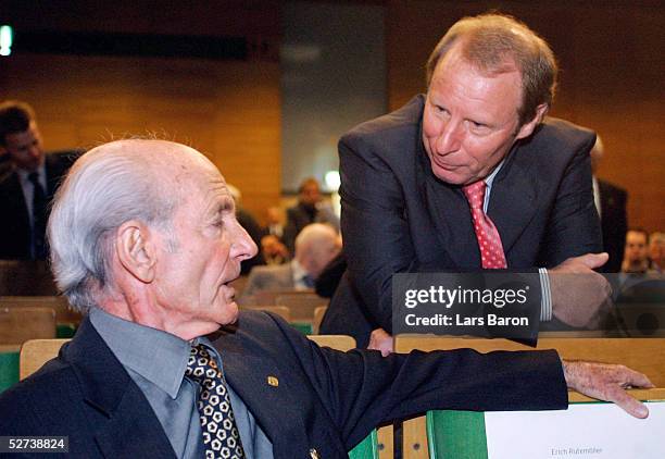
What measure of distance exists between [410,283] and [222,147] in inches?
398

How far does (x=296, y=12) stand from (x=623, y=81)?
14.5 ft

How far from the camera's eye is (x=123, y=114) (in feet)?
37.7

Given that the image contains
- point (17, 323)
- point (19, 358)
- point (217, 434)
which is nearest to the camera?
point (217, 434)

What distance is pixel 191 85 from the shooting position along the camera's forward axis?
38.4ft

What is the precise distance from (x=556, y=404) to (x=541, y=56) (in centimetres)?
88

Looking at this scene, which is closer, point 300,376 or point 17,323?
point 300,376

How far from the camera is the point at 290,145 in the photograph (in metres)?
12.4

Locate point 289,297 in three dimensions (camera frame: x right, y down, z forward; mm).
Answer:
(-210, 333, 4664)

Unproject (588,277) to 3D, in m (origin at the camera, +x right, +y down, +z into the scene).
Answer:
(0.55, 0.10, 2.06)

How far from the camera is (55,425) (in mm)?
1554

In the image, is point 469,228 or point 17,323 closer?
point 469,228

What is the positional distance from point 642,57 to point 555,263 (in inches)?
432

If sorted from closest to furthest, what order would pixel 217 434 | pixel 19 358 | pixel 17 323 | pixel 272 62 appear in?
pixel 217 434
pixel 19 358
pixel 17 323
pixel 272 62

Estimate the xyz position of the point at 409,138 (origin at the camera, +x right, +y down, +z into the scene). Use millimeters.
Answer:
(190, -225, 2357)

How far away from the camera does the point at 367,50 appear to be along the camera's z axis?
40.6ft

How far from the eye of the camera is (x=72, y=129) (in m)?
11.3

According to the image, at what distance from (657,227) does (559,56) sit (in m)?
2.62

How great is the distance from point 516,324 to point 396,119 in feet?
2.27

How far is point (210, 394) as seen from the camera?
1.71 meters

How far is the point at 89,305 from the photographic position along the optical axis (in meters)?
1.82

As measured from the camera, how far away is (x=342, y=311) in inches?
103

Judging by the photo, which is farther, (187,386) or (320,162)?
(320,162)
